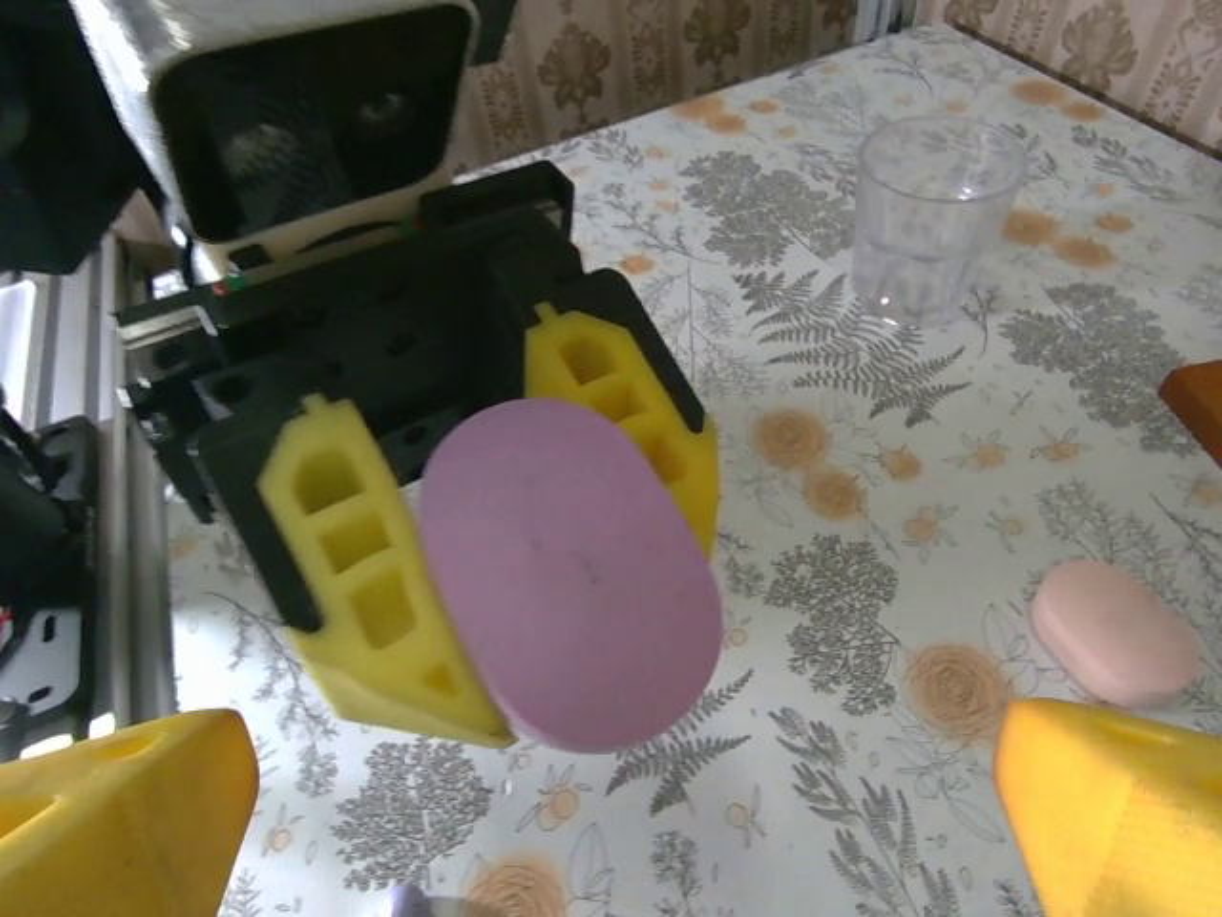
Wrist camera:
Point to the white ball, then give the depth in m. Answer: not visible
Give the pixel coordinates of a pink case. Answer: (1112, 633)
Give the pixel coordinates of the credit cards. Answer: credit cards not visible
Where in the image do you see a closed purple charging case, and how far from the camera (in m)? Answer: (569, 575), 0.12 m
